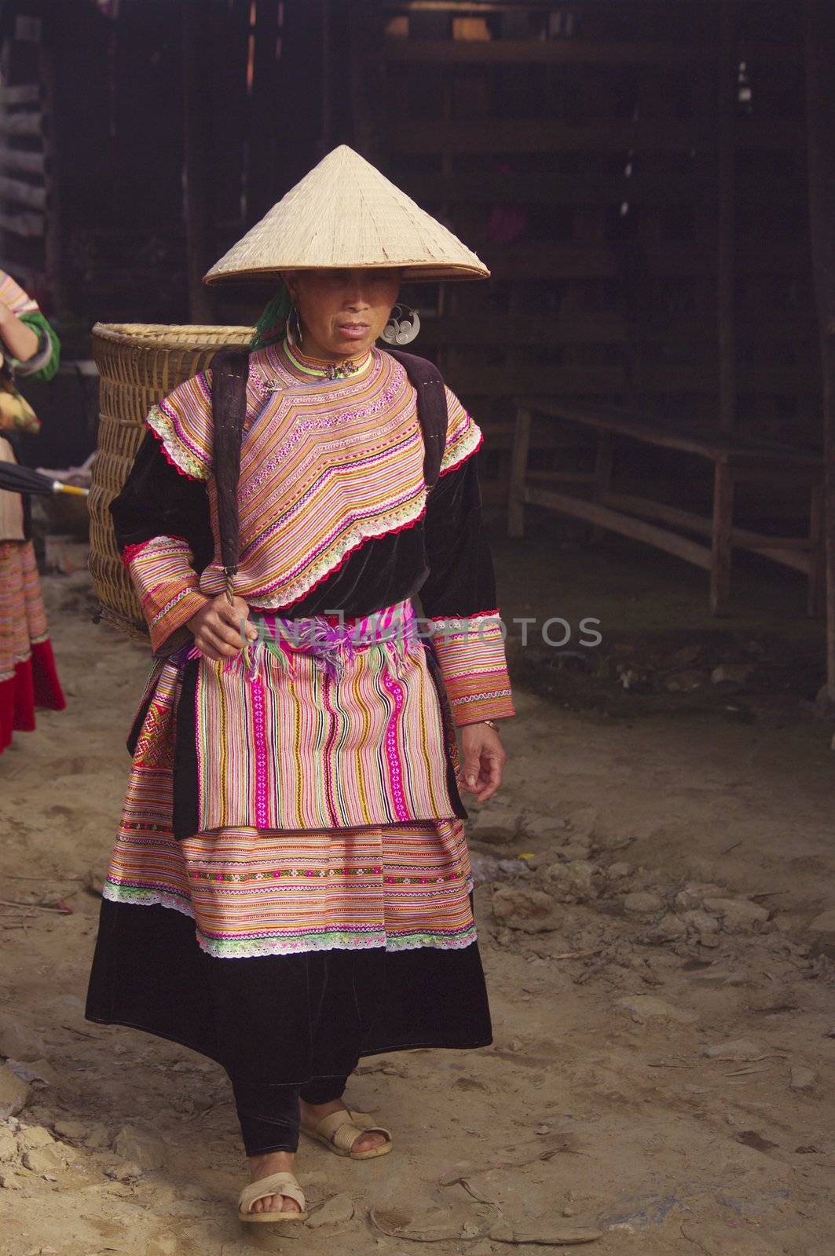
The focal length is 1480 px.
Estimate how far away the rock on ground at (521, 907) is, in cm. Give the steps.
Endpoints: (492, 910), (558, 910)
Actual span ≈ 18.2 cm
Apparent span = 558 − 492 = 66 px
Depth = focal length × actual span / apparent span = 1480 × 18.2 / 66 = 408.1 cm
